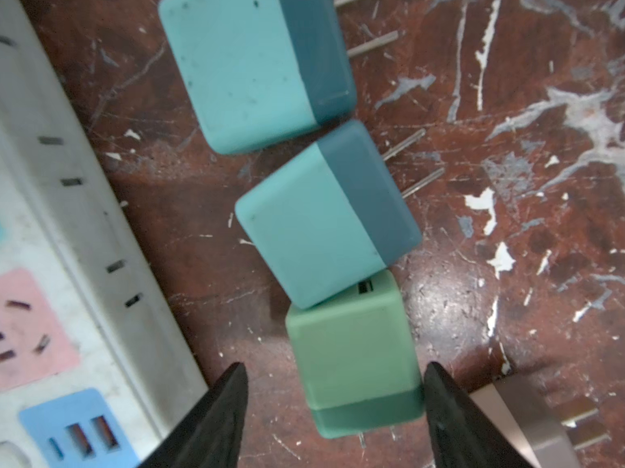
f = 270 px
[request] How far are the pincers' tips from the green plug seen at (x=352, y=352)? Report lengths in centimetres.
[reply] 1.2 cm
